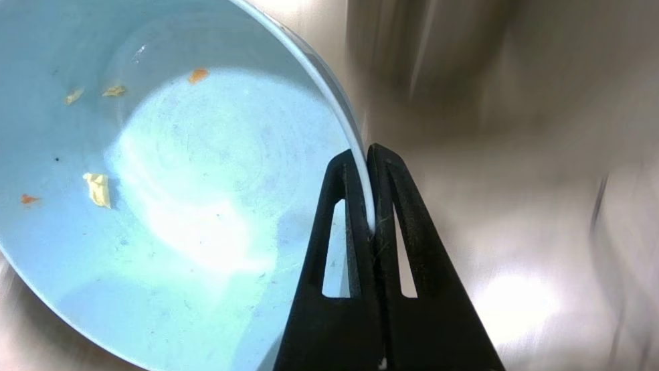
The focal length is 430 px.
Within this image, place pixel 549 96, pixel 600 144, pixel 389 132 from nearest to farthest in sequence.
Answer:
pixel 600 144 < pixel 549 96 < pixel 389 132

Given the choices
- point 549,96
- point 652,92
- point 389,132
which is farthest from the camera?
point 389,132

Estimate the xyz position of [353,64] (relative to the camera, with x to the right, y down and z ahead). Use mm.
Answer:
(37, -185, 662)

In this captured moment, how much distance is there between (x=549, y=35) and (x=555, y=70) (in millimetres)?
42

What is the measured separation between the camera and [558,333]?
523mm

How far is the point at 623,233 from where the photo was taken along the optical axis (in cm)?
55.8

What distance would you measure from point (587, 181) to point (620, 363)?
0.219 m

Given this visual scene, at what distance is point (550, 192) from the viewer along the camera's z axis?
57.9 centimetres

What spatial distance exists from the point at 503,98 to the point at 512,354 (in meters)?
0.351

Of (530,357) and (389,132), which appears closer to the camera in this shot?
(530,357)

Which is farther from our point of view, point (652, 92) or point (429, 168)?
point (429, 168)

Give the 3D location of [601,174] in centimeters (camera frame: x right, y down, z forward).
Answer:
(30.2, -1.2, 47.6)

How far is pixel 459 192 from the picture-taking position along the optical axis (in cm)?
58.7

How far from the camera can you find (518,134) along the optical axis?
609mm

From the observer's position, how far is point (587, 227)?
563 mm

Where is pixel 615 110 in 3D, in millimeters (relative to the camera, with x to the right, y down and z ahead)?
(289, -76, 432)

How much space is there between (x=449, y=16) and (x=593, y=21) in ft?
0.476

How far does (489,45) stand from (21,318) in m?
0.688

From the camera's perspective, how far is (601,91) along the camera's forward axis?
1.459 ft

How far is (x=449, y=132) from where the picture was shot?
61.7 cm

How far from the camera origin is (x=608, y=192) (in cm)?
57.8

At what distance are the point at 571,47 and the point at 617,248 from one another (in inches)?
10.52

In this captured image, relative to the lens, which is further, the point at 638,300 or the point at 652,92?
the point at 638,300
